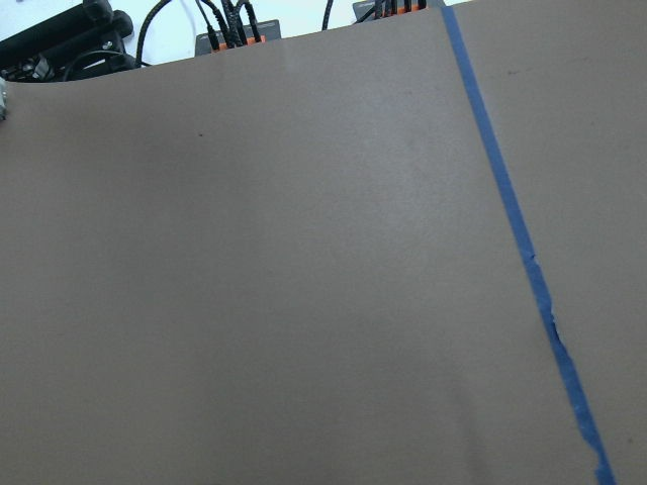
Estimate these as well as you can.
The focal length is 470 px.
Tell me how far into the scene the spot at (17, 303) sits, measured from the camera. [mm]

about 333 millimetres

Estimate depth: the spot at (347, 279). [mm]

about 320 millimetres

Could you estimate how far the spot at (556, 217) is from the camera in mm?

about 323 millimetres

Which is at less depth: the spot at (314, 433) or the spot at (613, 153)?

the spot at (314, 433)

how far away is the spot at (2, 387) from the camera in this shot
[mm]

about 314 millimetres

From the camera, how far is the spot at (518, 239) in mm?

about 320 millimetres

